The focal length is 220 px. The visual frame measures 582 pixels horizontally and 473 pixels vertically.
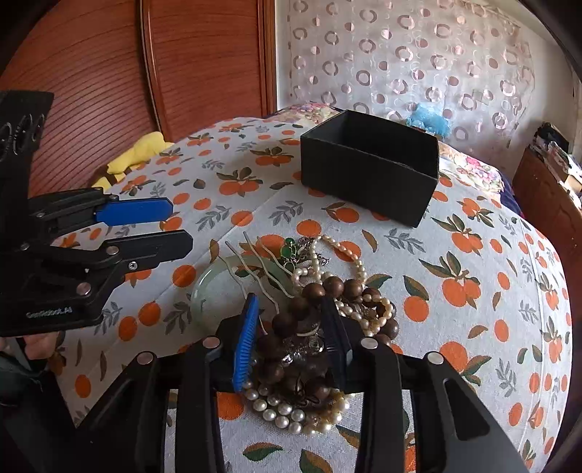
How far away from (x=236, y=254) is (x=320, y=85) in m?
2.203

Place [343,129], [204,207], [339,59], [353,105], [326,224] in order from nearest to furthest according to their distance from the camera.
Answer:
[326,224] → [204,207] → [343,129] → [339,59] → [353,105]

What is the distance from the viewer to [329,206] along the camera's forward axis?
21.0 cm

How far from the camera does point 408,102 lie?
1.446 metres

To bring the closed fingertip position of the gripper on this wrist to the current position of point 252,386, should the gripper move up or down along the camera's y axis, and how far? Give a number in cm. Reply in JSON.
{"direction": "down", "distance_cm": 4.2}

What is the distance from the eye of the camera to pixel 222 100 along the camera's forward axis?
908mm

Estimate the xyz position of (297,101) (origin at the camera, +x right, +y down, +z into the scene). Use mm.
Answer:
(75, -1469, 1955)

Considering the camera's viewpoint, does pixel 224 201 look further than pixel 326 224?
Yes

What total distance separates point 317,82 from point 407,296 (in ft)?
7.359

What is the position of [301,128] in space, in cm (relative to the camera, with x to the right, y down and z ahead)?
(1.8, -19.6, 34.1)

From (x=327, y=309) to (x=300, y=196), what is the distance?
14.4 centimetres

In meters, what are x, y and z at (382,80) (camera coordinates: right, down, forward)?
(0.794, -1.416, 1.417)

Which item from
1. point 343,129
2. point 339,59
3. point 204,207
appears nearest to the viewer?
point 204,207

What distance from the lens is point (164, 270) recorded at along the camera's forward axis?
0.543ft

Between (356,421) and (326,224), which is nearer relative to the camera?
(356,421)

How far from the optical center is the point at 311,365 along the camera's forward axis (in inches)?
4.06

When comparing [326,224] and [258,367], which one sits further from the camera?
[326,224]

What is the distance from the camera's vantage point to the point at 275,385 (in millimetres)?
102

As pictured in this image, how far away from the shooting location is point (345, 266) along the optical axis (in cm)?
16.5

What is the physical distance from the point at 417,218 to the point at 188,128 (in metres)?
0.997

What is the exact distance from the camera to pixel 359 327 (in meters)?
0.087

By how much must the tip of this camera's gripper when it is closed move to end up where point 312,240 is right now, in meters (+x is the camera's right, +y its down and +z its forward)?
(0.017, -0.041, 0.050)

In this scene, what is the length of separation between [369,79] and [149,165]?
198.4 centimetres

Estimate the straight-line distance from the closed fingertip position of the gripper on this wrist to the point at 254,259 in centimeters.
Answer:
5.7

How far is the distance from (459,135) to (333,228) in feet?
6.738

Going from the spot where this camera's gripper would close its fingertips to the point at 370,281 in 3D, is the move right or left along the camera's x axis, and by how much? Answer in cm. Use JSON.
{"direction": "right", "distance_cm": 5.8}

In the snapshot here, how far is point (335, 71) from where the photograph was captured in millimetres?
1552
